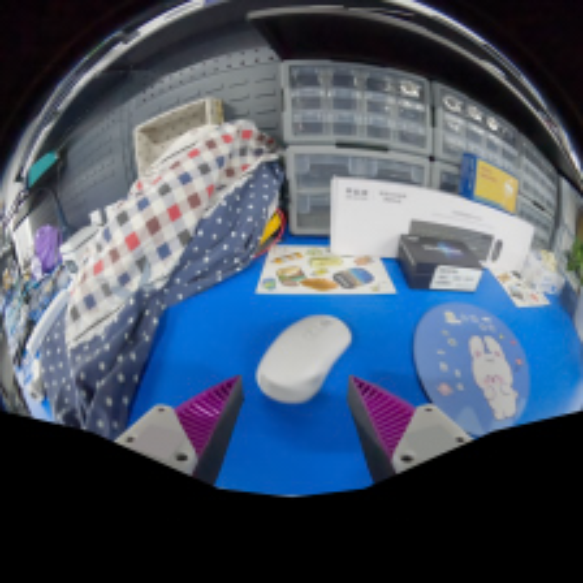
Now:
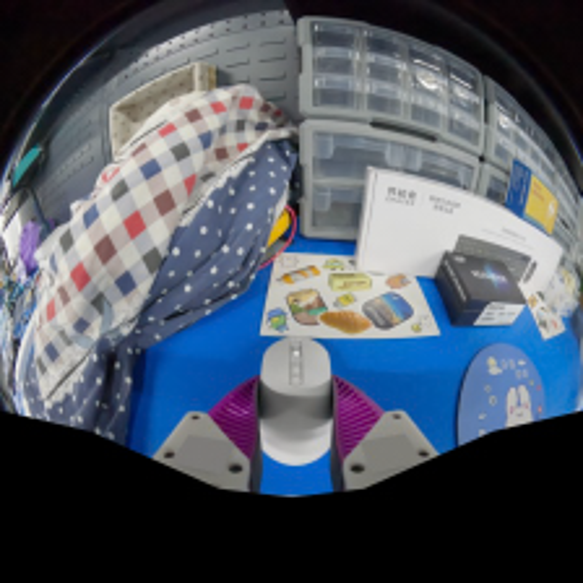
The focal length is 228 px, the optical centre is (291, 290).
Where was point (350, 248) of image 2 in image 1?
[327, 241]
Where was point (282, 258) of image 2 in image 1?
[275, 249]
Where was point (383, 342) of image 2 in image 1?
[347, 296]
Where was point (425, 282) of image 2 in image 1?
[388, 261]
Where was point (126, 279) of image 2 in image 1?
[164, 248]
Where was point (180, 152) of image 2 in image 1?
[204, 169]
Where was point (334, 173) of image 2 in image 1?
[311, 184]
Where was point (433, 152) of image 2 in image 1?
[386, 159]
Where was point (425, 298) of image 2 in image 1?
[386, 270]
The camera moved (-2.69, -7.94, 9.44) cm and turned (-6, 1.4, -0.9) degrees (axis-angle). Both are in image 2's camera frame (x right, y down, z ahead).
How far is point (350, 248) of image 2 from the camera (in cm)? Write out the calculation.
Same point in image 1: (327, 241)
Lens distortion: small
Without the rotation = (327, 241) rotated by (6, -1.4, 0.9) degrees = (323, 216)
Disparity in y = 216 - 248 = -32 px
Pixels from centre = 216 - 290 = -74 px
Depth = (focal length * move down - pixels from centre * move ahead) / disparity = (228 * (-7.94) - (-74) * 9.44) / (-32) = (-1810.32 - (-698.56)) / (-32) = -1111.76 / (-32) = 34.7 cm
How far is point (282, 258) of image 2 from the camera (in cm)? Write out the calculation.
Same point in image 1: (275, 249)
Lens distortion: small
Without the rotation = (275, 249) rotated by (6, -1.4, 0.9) degrees = (270, 223)
Disparity in y = 223 - 258 = -35 px
Pixels from centre = 223 - 290 = -67 px
Depth = (focal length * move down - pixels from centre * move ahead) / disparity = (228 * (-7.94) - (-67) * 9.44) / (-35) = (-1810.32 - (-632.48)) / (-35) = -1177.84 / (-35) = 33.7 cm
